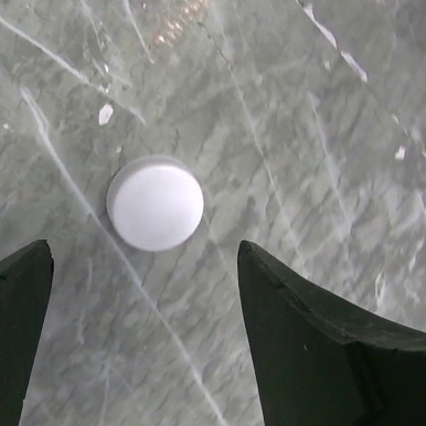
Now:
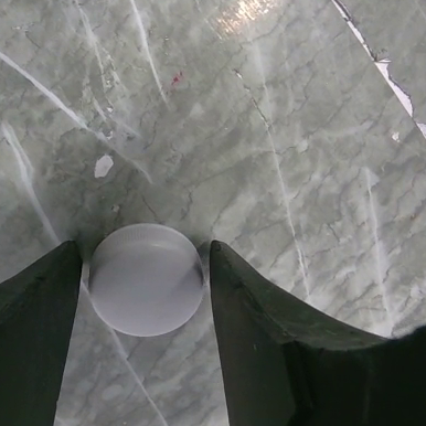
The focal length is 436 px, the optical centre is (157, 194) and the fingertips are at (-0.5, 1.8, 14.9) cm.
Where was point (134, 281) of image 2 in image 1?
[143, 205]
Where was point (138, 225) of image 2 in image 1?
[138, 162]
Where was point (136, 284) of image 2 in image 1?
[144, 207]
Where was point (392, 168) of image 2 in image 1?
[328, 91]
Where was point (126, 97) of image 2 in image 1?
[118, 55]
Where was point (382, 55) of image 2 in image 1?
[307, 2]
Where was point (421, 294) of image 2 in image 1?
[367, 194]
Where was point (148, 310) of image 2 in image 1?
[157, 230]
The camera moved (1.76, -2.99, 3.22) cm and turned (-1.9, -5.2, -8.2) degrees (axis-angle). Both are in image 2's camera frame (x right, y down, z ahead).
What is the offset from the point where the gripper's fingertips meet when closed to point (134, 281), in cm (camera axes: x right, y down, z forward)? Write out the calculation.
Same point in image 1: (143, 205)
Lens distortion: small
With the camera's turn undone = (143, 205) rotated by (1.9, 5.2, 8.2) degrees = (182, 191)
Disparity in y = 191 - 281 = -90 px
Pixels from centre = 191 - 194 = -3 px
Depth = (focal length * move down - pixels from centre * move ahead) / disparity = (436 * (-2.99) - (-3) * 3.22) / (-90) = (-1303.64 - (-9.66)) / (-90) = -1293.98 / (-90) = 14.4 cm
Right of the camera = (x - centre x) * depth / focal length = (134 - 157) * 14.4 / 436 = -0.8 cm
Down from the camera = (y - centre y) * depth / focal length = (281 - 194) * 14.4 / 436 = 2.9 cm
Offset = (right, down, depth) - fingertips = (-0.8, 2.9, 14.4) - (-0.5, 1.8, 14.9) = (-0.3, 1.1, -0.5) cm
If I closed now, would that point be between the fingertips? yes
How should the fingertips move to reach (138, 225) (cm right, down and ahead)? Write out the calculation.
Same point in image 1: (138, 162)
Lens distortion: small
With the camera's turn undone = (138, 162) rotated by (1.9, 5.2, 8.2) degrees = (183, 148)
Disparity in y = 148 - 225 = -77 px
Pixels from centre = 148 - 194 = -46 px
Depth = (focal length * move down - pixels from centre * move ahead) / disparity = (436 * (-2.99) - (-46) * 3.22) / (-77) = (-1303.64 - (-148.12)) / (-77) = -1155.52 / (-77) = 15.0 cm
Right of the camera = (x - centre x) * depth / focal length = (138 - 157) * 15.0 / 436 = -0.7 cm
Down from the camera = (y - centre y) * depth / focal length = (225 - 194) * 15.0 / 436 = 1.1 cm
Offset = (right, down, depth) - fingertips = (-0.7, 1.1, 15.0) - (-0.5, 1.8, 14.9) = (-0.2, -0.7, 0.1) cm
If I closed now, would that point be between the fingertips? maybe
